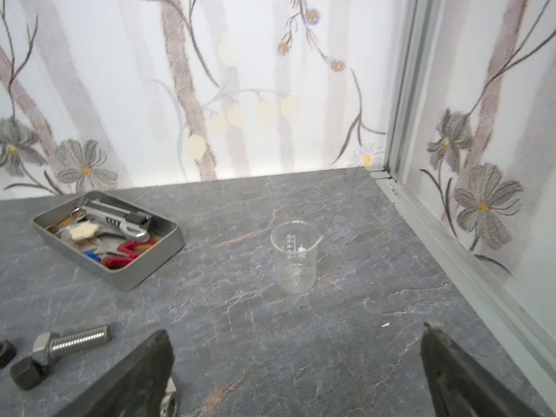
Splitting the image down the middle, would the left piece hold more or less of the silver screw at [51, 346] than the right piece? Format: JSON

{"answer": "more"}

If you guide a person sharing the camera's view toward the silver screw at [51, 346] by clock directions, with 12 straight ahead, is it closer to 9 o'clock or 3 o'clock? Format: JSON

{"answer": "9 o'clock"}

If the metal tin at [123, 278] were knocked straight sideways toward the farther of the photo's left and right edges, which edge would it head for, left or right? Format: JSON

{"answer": "right"}

